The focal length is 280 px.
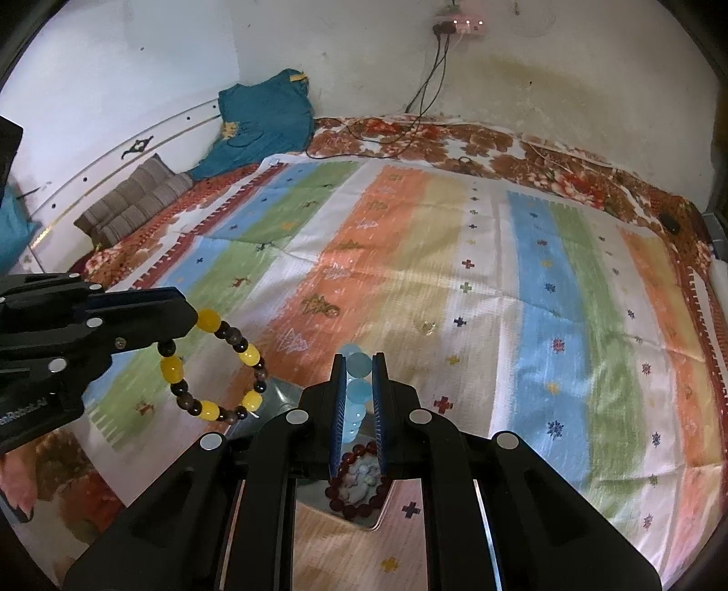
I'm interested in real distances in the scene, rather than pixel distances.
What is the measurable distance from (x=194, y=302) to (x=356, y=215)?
331 mm

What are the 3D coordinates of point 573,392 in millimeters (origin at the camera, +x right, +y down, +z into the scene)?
(255, 115, 254)

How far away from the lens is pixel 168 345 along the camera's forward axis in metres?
0.102

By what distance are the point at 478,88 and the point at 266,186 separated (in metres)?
0.755

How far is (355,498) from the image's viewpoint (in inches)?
8.08

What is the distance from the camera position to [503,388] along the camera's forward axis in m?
0.271

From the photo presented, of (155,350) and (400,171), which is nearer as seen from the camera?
(155,350)

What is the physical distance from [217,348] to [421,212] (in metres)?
0.427

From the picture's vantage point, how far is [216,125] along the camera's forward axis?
90.9 centimetres

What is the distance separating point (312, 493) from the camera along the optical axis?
0.690 ft

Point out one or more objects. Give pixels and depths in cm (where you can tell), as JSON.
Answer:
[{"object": "dark red bead bracelet", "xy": [360, 482]}, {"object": "pale blue bead bracelet", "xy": [357, 391]}, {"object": "striped pillow", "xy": [134, 196], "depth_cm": 60.2}, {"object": "shiny metal tray", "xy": [282, 396], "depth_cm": 24.7}]

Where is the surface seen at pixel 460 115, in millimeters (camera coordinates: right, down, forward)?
(340, -635, 783)

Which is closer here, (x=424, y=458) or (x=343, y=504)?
(x=424, y=458)

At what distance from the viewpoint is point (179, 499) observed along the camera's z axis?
0.144 ft

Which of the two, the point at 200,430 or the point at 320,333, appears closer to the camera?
the point at 200,430

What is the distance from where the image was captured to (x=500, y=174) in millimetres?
647

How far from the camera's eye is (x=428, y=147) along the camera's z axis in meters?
0.748

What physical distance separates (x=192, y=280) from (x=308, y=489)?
38.7 centimetres
